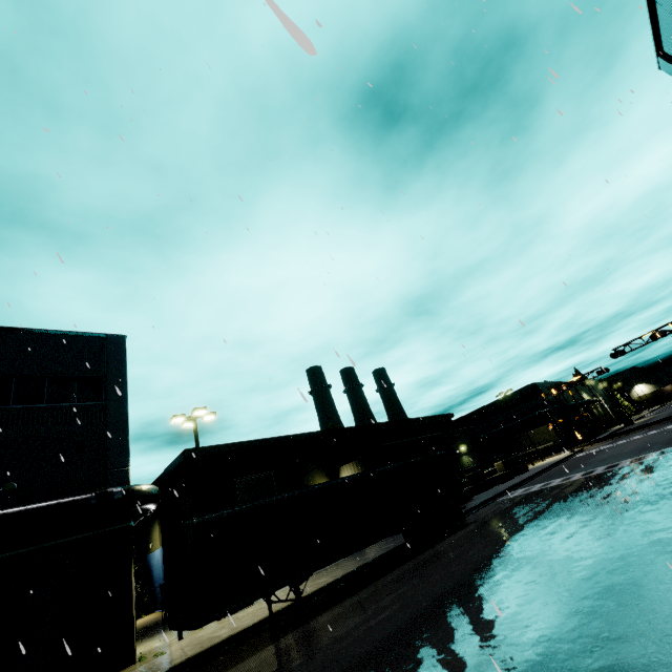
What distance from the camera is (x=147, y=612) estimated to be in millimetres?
33750

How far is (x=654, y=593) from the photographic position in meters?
5.63

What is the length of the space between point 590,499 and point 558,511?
5.08ft

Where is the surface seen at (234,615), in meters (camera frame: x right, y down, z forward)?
(-4.58, 12.66, 15.20)

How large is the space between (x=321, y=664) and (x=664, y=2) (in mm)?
23400

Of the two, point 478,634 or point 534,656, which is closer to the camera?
point 534,656

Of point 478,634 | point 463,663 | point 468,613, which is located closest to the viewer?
point 463,663

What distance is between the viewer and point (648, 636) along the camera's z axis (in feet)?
15.3

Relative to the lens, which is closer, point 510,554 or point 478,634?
point 478,634

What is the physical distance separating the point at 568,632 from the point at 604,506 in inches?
363

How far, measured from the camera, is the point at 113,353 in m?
18.6

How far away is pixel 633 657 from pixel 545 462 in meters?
43.8

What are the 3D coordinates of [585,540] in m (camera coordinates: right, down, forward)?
(7.00, 5.73, 9.43)

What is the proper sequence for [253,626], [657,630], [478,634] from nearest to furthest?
[657,630]
[478,634]
[253,626]

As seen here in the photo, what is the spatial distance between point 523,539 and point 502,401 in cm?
5277

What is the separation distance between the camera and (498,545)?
479 inches

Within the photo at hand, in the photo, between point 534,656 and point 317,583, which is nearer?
point 534,656

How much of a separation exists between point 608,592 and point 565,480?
19.6 m

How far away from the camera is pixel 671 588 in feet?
18.4

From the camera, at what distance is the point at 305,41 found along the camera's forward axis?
818 mm

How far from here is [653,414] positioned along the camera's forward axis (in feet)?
238

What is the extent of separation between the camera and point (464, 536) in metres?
16.0

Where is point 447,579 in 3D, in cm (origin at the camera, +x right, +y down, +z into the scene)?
(346, 752, 1040)
